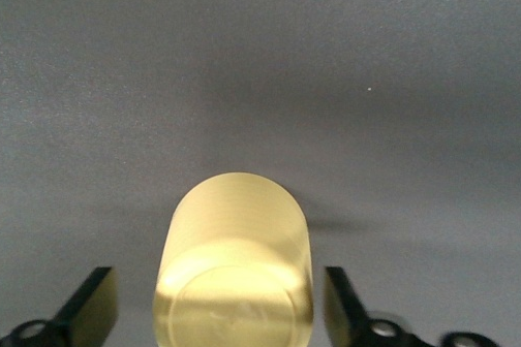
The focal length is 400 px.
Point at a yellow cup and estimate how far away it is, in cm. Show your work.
Position in the image: (233, 296)
Opposite edges: (157, 281), (311, 281)
Apparent span = 311 - 157 = 154 px
Real span ≈ 5.4 cm
Depth = focal length · real span / apparent span = 400 · 5.4 / 154 = 14.0 cm
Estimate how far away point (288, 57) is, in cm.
20.8
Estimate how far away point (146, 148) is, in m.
0.214
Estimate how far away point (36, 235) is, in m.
0.221
